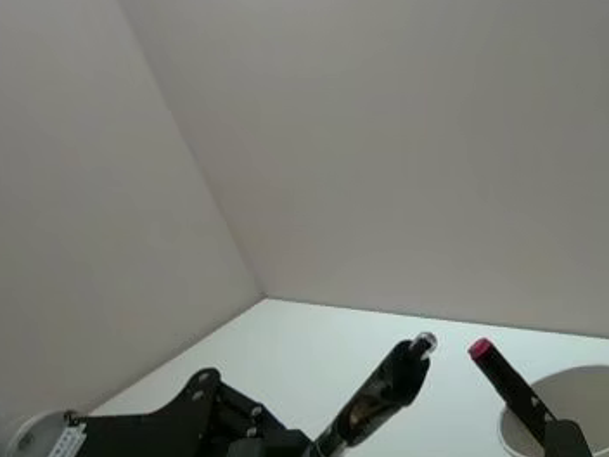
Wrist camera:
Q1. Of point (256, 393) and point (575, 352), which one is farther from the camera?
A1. point (256, 393)

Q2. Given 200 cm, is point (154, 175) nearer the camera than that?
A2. yes

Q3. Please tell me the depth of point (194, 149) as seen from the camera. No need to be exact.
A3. about 108 cm

